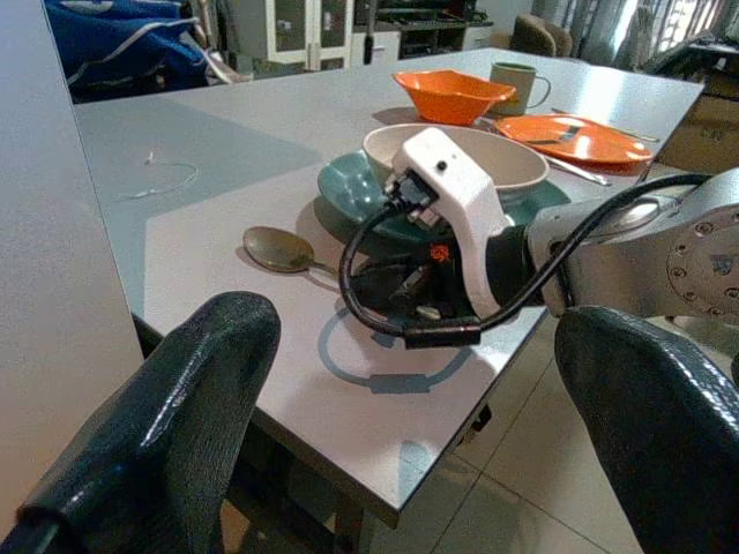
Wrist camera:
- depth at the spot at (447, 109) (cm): 71
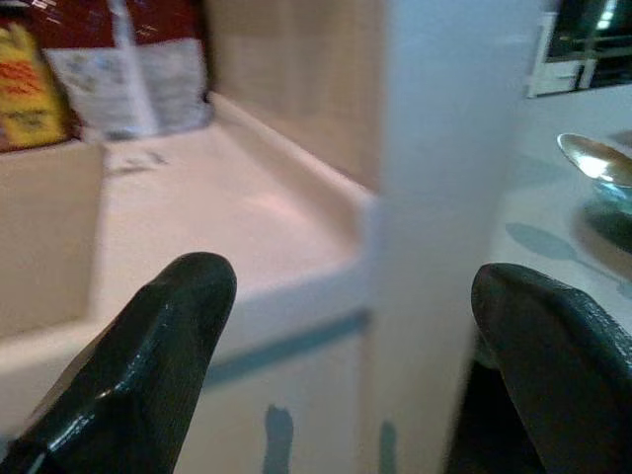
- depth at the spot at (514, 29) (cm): 21
